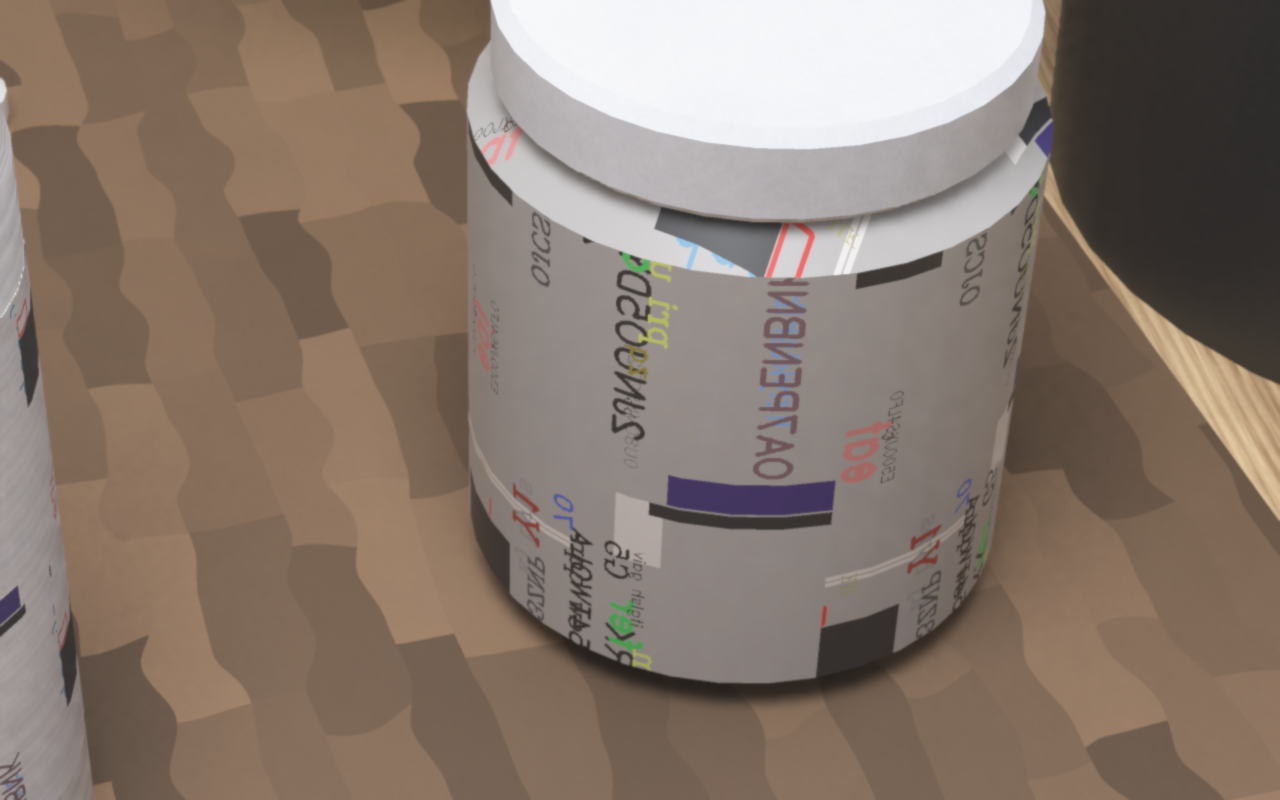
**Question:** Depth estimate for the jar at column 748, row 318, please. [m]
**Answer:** 0.375 m.

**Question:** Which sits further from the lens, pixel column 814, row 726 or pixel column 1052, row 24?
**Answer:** Pixel column 1052, row 24.

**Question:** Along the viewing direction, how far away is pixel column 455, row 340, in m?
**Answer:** 0.489 m.

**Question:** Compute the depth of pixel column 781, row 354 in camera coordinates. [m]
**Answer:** 0.379 m.

